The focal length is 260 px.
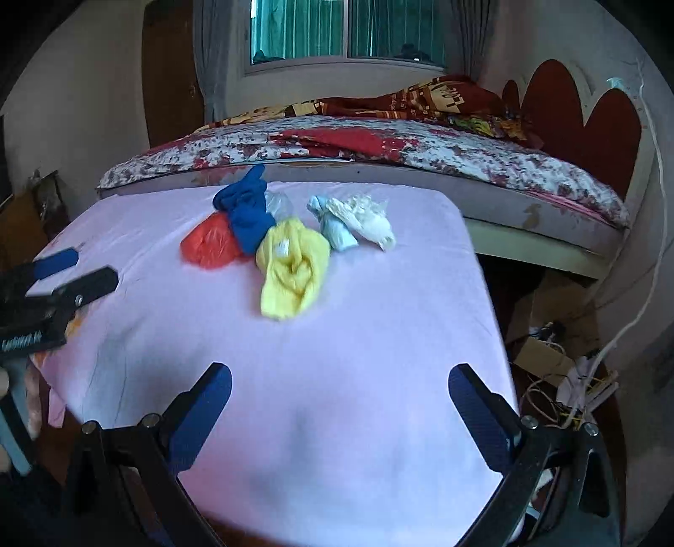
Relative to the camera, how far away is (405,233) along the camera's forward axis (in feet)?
1.129

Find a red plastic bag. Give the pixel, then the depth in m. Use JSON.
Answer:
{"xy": [208, 243], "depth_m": 0.281}

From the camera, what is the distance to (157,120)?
65.86 inches

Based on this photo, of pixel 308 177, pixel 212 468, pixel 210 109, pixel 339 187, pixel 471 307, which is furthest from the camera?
pixel 210 109

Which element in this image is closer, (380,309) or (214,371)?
(214,371)

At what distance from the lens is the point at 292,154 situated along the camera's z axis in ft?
1.775

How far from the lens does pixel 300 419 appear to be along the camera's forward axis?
16.3cm

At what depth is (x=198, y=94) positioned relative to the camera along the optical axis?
4.942ft

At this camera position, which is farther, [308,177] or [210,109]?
[210,109]

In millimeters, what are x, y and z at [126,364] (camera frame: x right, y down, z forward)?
(-214, 74, 186)

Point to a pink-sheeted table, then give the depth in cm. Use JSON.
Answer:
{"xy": [378, 336], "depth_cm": 21.6}

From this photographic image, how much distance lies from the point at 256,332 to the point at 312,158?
465 mm

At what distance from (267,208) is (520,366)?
795 mm

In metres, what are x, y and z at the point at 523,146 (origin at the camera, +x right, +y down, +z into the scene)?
(0.906, -0.708, 0.885)

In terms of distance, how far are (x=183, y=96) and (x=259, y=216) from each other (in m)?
2.470

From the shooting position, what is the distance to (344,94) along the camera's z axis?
1524 mm

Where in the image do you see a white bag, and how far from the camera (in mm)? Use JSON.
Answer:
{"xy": [368, 219], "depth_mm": 273}

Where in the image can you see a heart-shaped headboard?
(578, 123)

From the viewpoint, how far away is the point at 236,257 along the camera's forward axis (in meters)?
0.310

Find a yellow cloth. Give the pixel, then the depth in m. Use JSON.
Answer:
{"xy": [292, 269], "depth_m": 0.237}

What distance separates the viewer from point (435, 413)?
16.1 cm

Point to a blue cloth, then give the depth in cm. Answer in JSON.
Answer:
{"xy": [246, 214], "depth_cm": 26.6}

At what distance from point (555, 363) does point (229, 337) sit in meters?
0.832
